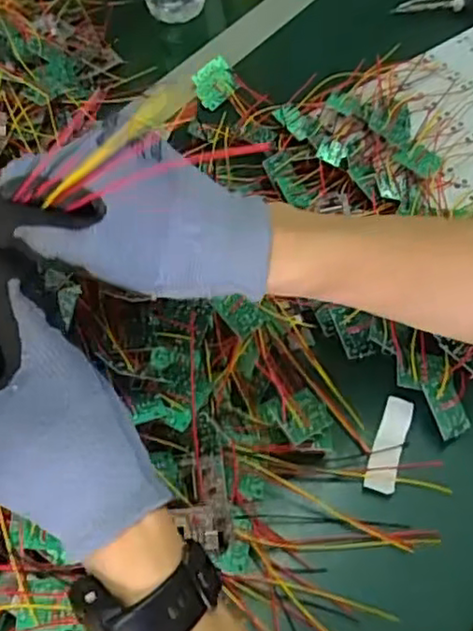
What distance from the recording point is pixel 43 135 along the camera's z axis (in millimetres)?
554

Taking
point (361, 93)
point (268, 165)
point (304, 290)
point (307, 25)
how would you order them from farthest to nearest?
1. point (307, 25)
2. point (361, 93)
3. point (268, 165)
4. point (304, 290)

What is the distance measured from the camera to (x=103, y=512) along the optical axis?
26.8cm

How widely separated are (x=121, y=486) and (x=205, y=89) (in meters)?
0.410

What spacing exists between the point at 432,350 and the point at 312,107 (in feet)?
0.822

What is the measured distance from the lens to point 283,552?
37.9 centimetres

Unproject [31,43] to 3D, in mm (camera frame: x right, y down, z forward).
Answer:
(-190, -252, 576)

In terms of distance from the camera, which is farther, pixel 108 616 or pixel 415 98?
pixel 415 98

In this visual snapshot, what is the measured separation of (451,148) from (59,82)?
345 millimetres

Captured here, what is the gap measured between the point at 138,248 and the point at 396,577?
0.235 meters

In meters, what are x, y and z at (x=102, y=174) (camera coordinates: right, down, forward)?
(-0.057, -0.060, 0.270)

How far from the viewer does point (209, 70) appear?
0.576 metres

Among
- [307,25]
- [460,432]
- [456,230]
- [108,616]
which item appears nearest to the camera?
[108,616]

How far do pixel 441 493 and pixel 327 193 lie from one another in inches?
8.87

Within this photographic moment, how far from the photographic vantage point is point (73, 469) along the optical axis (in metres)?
0.265

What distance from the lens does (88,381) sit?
0.910 ft

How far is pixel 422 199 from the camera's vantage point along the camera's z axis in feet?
1.645

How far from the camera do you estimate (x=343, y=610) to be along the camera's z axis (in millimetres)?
367

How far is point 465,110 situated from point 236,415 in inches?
14.01

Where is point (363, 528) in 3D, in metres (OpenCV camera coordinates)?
(0.071, 0.120, 0.384)

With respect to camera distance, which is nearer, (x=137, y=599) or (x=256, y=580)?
(x=137, y=599)

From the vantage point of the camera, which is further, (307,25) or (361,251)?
(307,25)

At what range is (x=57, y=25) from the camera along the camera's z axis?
617mm
